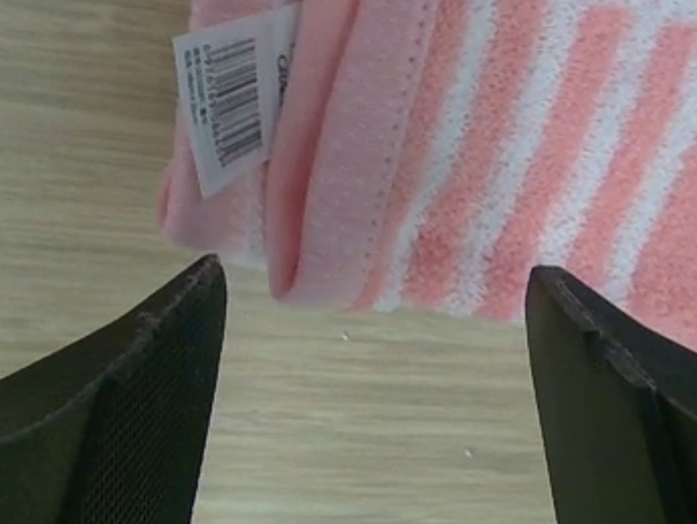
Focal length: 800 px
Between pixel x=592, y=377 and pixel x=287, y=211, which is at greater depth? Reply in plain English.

Pixel x=287, y=211.

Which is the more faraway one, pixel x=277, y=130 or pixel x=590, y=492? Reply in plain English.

It's pixel x=277, y=130.

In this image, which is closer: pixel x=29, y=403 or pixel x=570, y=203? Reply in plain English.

Pixel x=29, y=403 is closer to the camera.

